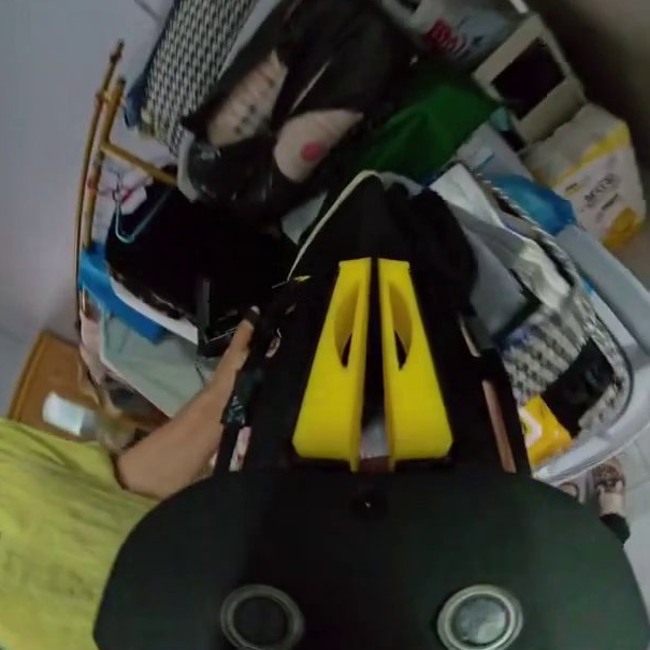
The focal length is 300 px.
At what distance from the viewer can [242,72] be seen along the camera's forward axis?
2.073 feet

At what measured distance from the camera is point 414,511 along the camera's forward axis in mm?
47

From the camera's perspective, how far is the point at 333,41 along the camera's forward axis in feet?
1.804

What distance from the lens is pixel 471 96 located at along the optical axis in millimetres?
536

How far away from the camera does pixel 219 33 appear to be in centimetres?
61.8

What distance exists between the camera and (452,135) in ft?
2.008

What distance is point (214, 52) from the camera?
26.12 inches

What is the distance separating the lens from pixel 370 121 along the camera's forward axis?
0.713m

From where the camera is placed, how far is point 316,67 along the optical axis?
0.604 metres
